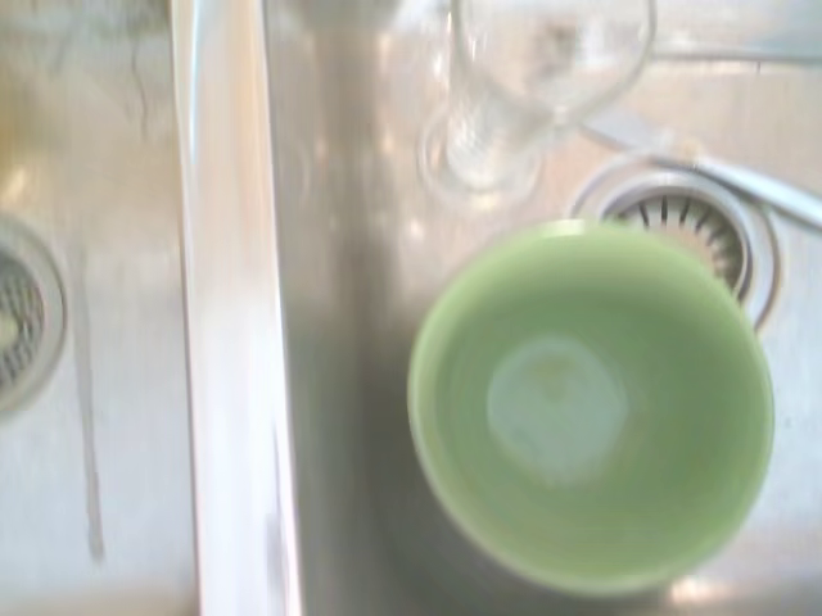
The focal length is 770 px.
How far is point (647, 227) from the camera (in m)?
0.43
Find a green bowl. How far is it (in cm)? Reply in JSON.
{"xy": [591, 411], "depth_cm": 40.7}
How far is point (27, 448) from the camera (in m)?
0.42
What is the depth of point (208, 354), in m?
0.23
